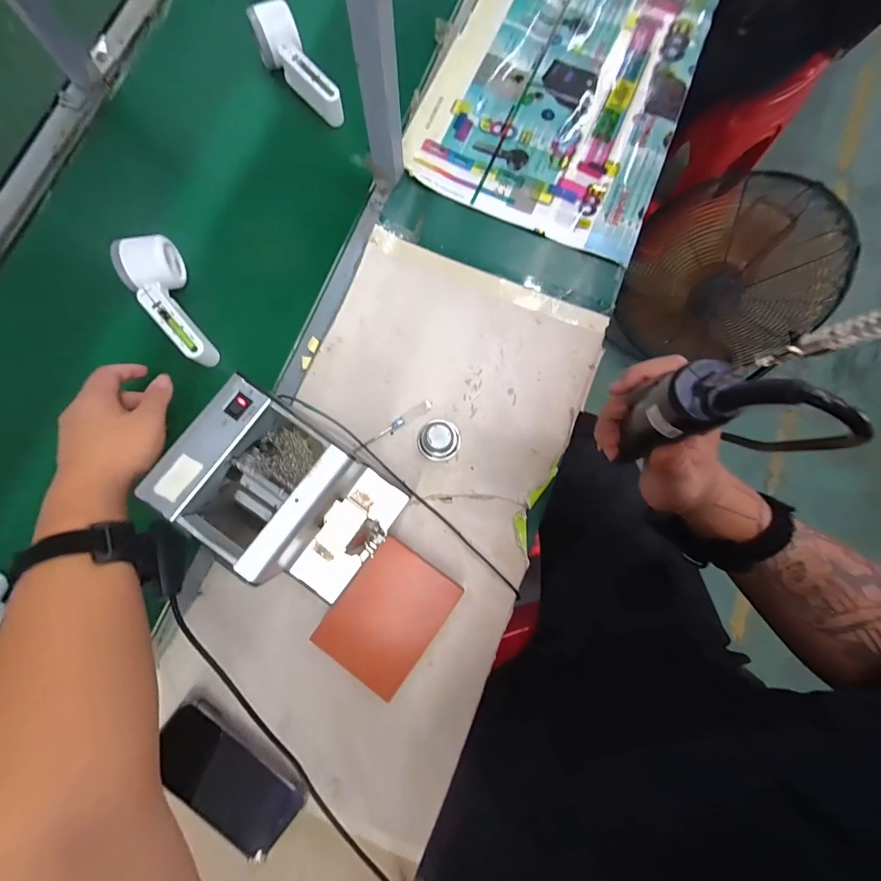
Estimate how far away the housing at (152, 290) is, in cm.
45.2
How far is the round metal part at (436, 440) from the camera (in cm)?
44.7
